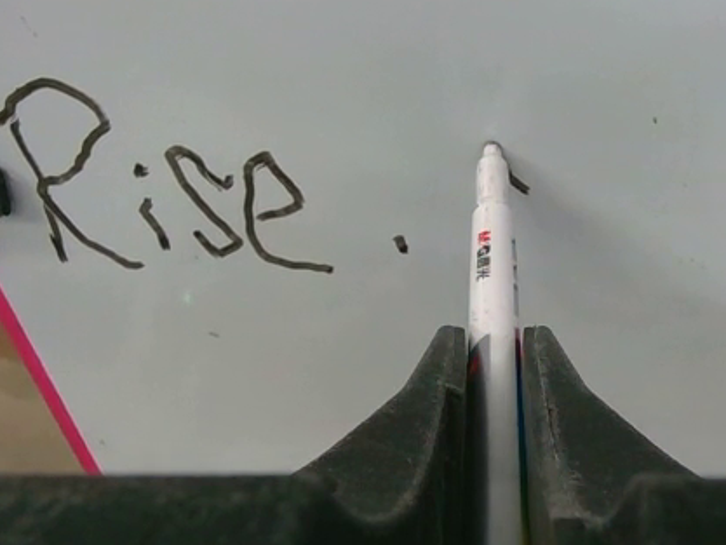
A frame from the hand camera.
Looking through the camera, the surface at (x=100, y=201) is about 23 centimeters away.
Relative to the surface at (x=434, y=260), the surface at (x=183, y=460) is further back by 7 centimeters.
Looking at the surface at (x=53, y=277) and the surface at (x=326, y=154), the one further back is the surface at (x=53, y=277).
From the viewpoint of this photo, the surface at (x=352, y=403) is 26 centimeters away.
